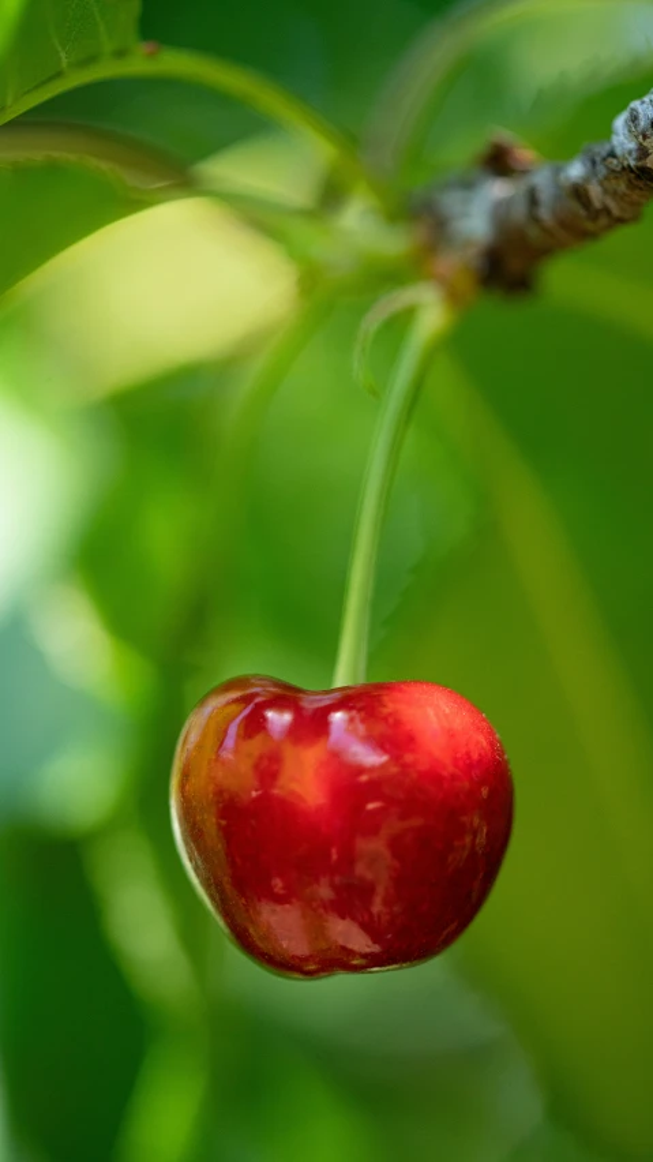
Q: Say the depth of the red cherry near (341,820). (Unit: cm) No need to be exact.
A: 14 cm.
Q: Say the depth of the surface at (445,911). (Unit: cm) No need to be exact.
A: 14 cm.
Q: Say the depth of the cherry stem near (382,484). (Unit: cm) No need to be exact.
A: 15 cm.
Q: Say the depth of the surface at (14,33). (Unit: cm) No need to be exact.
A: 14 cm.
Q: Say the depth of the surface at (462,192). (Unit: cm) No need to be exact.
A: 19 cm.
Q: Say the depth of the surface at (296,795). (Unit: cm) No need to be exact.
A: 14 cm.
Q: What is the distance between the surface at (462,192) and the red cherry near (341,820), measured point to point? (Unit: cm) No need to be exact.
A: 7 cm.
